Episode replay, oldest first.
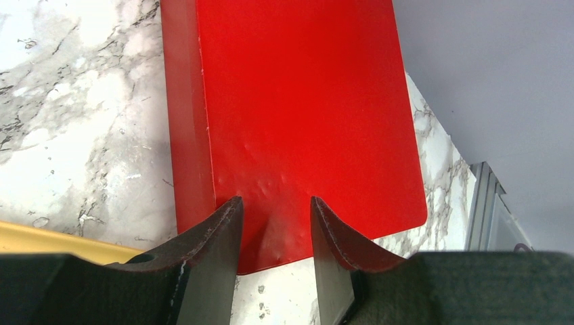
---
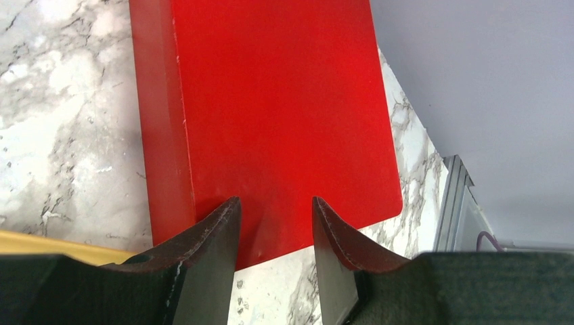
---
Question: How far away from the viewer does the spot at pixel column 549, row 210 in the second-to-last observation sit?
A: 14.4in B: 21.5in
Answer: B

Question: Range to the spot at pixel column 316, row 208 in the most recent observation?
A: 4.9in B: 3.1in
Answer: A

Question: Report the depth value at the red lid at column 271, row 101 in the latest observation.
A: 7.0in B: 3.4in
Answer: A

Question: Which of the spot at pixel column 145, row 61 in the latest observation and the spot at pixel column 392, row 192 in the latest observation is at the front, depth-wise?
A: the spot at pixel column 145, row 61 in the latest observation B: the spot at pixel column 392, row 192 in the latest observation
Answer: A

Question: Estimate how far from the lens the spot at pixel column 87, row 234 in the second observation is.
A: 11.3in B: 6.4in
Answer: B

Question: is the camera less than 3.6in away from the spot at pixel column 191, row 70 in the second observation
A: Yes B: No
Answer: B

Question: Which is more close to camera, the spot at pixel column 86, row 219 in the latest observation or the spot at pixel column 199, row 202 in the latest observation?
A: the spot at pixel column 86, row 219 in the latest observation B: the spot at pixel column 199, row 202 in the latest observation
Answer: B

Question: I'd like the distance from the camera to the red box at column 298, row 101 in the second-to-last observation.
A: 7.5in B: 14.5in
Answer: A

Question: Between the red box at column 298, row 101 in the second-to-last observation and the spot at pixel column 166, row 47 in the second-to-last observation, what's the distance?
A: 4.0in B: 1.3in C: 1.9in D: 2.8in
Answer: A

